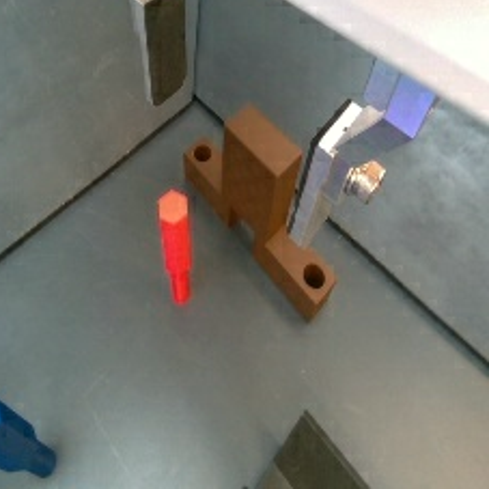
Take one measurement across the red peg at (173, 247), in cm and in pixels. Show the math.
Real span ≈ 2.1 cm
Edge pixels: (163, 248), (190, 246)
Apparent span = √((190 - 163)² + (248 - 246)²) = 27 px
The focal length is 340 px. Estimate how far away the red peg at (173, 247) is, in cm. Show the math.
Depth = focal length × real span / apparent span = 340 × 2.1 / 27 = 26.4 cm
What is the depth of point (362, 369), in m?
0.29
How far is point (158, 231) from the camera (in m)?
0.35
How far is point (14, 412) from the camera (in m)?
0.19
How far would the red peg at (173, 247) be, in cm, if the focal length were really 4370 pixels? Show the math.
Depth = focal length × real span / apparent span = 4370 × 2.1 / 27 = 339.9 cm
